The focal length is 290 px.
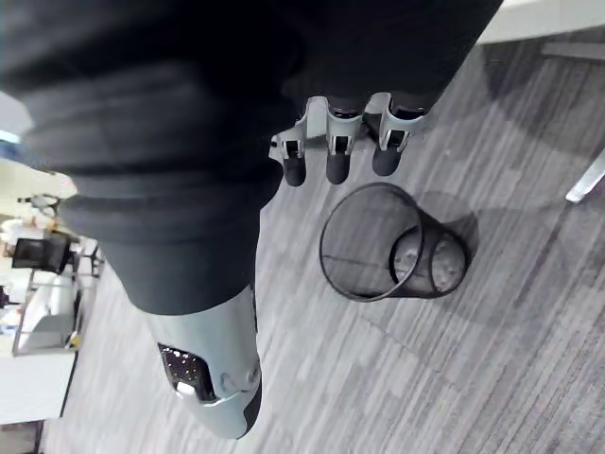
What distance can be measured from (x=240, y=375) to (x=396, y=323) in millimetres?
677

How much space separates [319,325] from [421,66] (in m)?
0.83

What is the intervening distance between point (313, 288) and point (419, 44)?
2.799ft

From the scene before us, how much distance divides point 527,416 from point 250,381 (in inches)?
24.78

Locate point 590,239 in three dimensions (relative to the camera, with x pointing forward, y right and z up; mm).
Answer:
(467, 493, -4)

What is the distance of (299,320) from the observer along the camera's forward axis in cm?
90.6

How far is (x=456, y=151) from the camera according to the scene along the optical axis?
2.144ft

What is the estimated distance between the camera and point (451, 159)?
2.159 feet

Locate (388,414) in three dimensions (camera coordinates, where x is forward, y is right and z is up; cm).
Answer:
(65.3, 21.3, -40.8)

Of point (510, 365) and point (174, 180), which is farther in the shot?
point (510, 365)

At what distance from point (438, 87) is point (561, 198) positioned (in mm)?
608

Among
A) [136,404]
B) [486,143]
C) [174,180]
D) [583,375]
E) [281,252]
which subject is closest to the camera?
[174,180]

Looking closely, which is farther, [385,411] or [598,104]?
[385,411]

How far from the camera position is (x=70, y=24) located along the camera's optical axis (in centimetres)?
3.4

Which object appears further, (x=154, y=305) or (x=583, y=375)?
(x=583, y=375)

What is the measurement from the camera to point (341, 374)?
2.486 ft

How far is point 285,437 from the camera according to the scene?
859 millimetres

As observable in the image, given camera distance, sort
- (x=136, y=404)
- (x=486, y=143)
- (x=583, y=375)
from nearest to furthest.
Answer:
(x=583, y=375)
(x=486, y=143)
(x=136, y=404)

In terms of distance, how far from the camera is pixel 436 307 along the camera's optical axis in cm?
62.5

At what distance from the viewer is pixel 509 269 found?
54.3 centimetres

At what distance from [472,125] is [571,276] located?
0.36 m

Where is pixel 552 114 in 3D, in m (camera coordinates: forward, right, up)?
(0.532, 0.487, 0.232)

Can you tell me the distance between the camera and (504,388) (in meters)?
0.51
